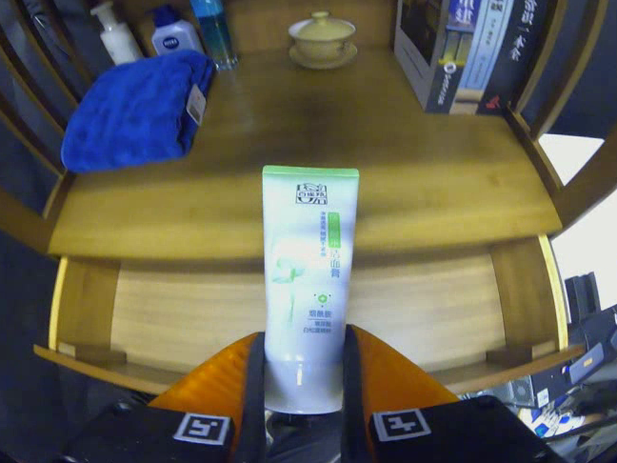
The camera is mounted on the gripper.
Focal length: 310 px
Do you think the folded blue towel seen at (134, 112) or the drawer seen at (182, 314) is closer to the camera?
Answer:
folded blue towel
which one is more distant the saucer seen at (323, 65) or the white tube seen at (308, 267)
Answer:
saucer
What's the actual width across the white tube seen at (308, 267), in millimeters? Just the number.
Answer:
33
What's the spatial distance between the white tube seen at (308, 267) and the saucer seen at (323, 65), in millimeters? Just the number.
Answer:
373
